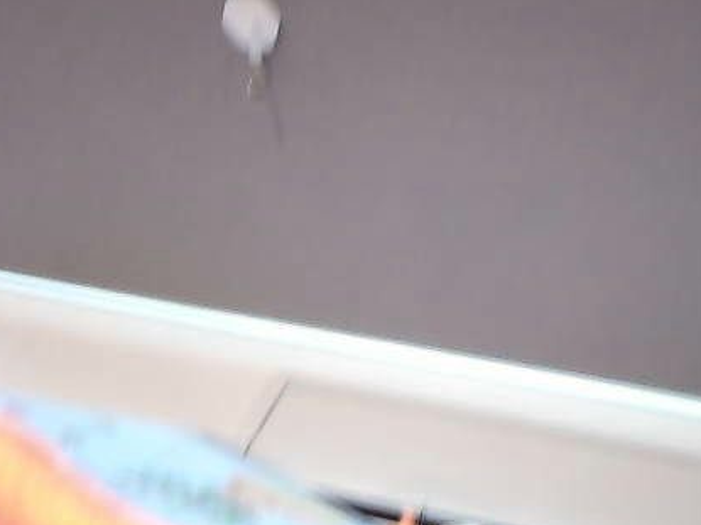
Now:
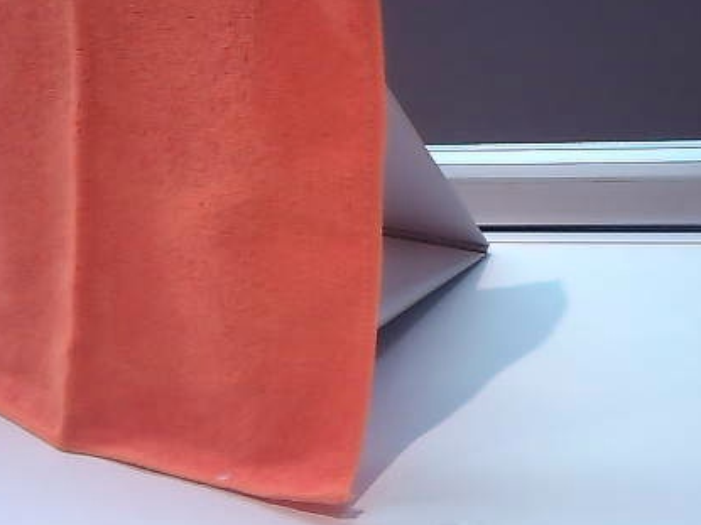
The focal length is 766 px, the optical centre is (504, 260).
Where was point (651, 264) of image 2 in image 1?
out of view
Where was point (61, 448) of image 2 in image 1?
out of view
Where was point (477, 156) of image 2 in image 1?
[483, 372]
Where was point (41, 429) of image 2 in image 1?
out of view
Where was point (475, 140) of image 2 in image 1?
[483, 358]
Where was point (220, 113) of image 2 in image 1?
out of view
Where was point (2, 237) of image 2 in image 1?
out of view
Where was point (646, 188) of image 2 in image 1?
[677, 481]
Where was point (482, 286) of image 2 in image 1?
out of view
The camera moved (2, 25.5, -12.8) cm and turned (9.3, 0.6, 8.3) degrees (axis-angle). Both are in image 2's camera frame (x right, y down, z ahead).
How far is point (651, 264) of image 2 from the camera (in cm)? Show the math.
In image 1: out of view, so can't triangulate
Estimated depth: about 48.2 cm
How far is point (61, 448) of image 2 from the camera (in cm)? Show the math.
In image 1: out of view, so can't triangulate
Estimated depth: about 35.5 cm
